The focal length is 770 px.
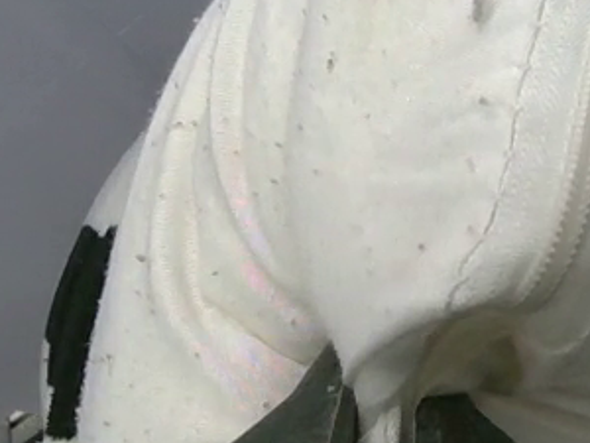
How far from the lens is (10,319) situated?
0.689 metres

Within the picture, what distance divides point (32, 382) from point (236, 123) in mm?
669

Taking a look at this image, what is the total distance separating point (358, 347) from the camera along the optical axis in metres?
0.107

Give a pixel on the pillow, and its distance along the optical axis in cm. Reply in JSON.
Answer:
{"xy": [571, 79], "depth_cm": 9.2}

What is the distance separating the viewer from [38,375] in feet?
2.477

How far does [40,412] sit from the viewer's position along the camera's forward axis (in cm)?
78.9

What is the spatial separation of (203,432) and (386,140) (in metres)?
0.074

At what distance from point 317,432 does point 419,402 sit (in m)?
0.018

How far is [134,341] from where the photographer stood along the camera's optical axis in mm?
176

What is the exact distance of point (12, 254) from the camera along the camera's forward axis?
2.083ft

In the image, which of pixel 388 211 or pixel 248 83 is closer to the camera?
pixel 388 211

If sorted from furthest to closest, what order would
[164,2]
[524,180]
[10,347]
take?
[10,347]
[164,2]
[524,180]

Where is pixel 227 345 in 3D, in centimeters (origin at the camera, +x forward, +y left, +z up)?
(15.5, 1.3, -2.5)

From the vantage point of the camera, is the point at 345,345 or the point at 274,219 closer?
the point at 345,345

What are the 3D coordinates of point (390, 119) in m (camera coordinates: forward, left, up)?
(0.113, -0.014, 0.015)

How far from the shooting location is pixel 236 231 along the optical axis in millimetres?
154

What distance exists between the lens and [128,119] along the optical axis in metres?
0.569
